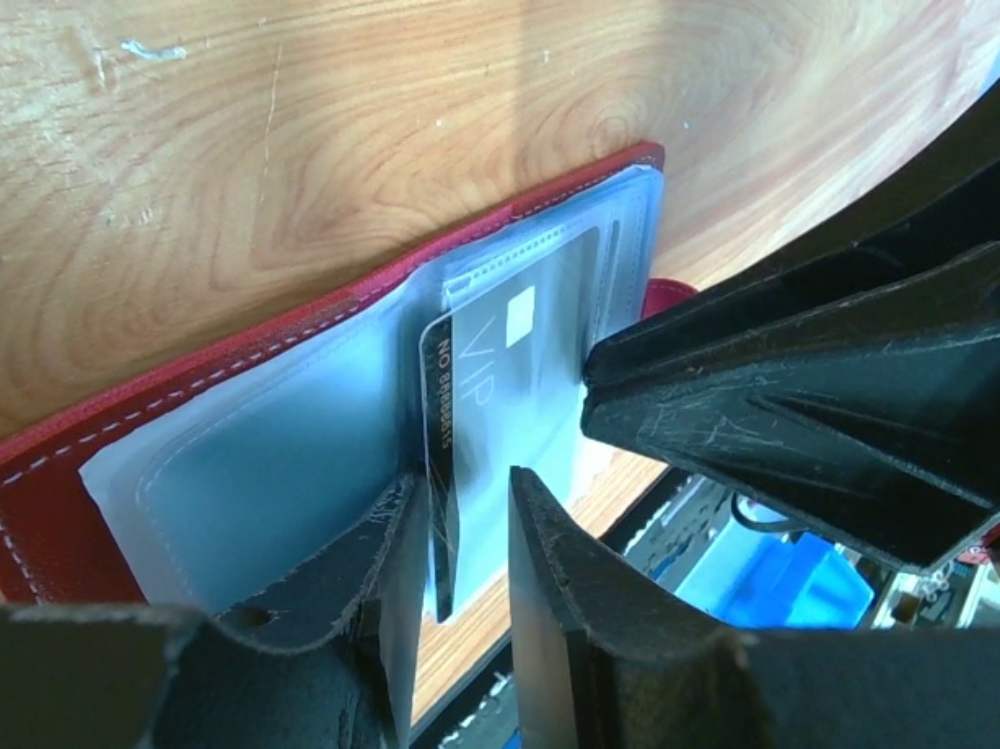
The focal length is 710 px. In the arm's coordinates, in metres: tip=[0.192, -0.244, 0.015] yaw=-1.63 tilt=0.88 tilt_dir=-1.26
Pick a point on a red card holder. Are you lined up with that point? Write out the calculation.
Red card holder: pixel (26, 512)
Spot straight below the gripper: (459, 475)
Error right in the picture ≈ -0.073 m
Error up in the picture ≈ 0.039 m, ignoring height (the point only appears below the landing spot because of the viewpoint)
Picture right, in the arm's axes = (cos(yaw), sin(yaw)) = (cos(-1.63), sin(-1.63)) = (-0.059, -0.998)
Picture up, in the arm's axes = (-sin(yaw), cos(yaw)) = (0.998, -0.059)
Move = error right × picture right + error up × picture up = -0.073 × (-0.059, -0.998) + 0.039 × (0.998, -0.059) = (0.043, 0.071) m
New position = tip + move = (0.192, -0.244) + (0.043, 0.071) = (0.235, -0.173) m
Distance to move = √(0.043² + 0.071²) = 0.083 m
Lined up (within 0.02 m)? 0.083 ≥ 0.02, so no
